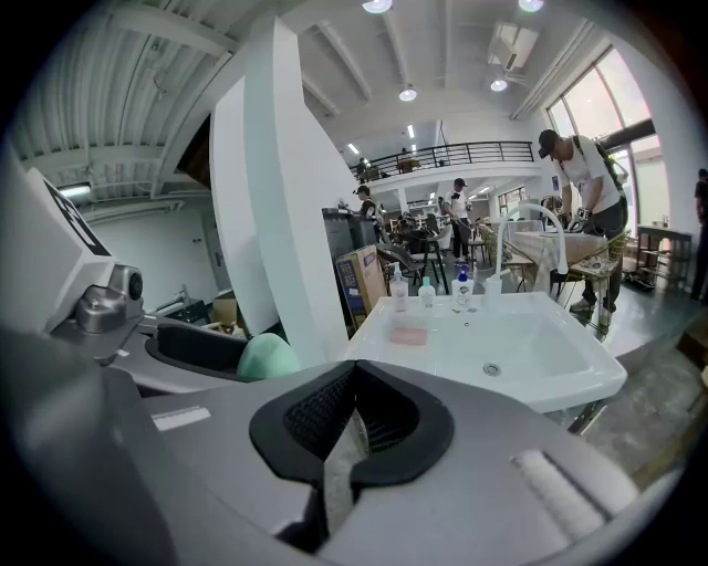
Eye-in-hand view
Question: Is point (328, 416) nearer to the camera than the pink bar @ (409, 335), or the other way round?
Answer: point (328, 416)

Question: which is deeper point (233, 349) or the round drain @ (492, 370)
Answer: round drain @ (492, 370)

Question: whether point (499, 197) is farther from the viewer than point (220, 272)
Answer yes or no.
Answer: yes

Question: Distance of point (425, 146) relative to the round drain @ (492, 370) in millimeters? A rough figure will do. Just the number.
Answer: 6666

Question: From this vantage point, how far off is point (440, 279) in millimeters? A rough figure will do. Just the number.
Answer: 2276

